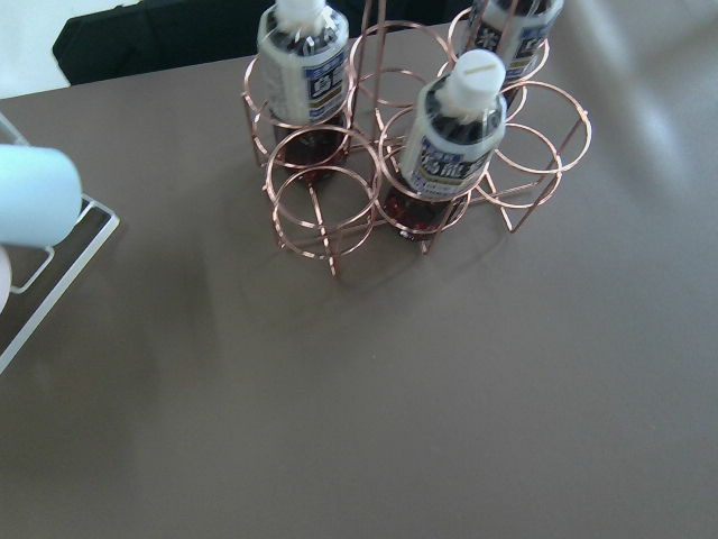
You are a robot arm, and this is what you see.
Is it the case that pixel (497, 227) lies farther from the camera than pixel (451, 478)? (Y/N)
Y
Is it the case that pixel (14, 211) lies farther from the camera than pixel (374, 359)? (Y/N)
N
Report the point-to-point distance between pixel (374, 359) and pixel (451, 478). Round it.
~0.12 m
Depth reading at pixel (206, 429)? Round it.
~0.44 m
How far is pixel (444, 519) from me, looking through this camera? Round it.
~0.42 m
